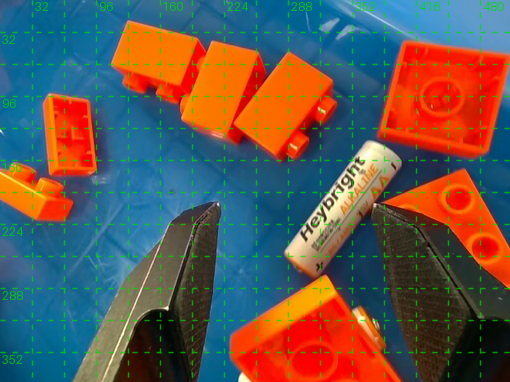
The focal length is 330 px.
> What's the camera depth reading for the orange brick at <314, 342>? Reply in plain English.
The camera is 9.4cm from the orange brick at <314, 342>.
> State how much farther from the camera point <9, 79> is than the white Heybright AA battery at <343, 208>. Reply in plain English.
Depth difference is 6.0cm.
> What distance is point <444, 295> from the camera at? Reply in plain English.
Roughly 6.6cm from the viewpoint.
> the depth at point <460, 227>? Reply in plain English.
Somewhere near 10.4cm.
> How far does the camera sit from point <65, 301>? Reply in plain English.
About 15.2cm from the camera.
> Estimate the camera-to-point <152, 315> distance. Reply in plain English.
It's roughly 5.9cm from the lens.
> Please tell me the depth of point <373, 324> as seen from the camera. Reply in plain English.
It's roughly 11.5cm from the lens.
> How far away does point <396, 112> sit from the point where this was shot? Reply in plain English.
11.3cm or so.
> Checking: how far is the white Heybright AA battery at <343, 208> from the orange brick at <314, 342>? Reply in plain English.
The distance is about 4.7cm.
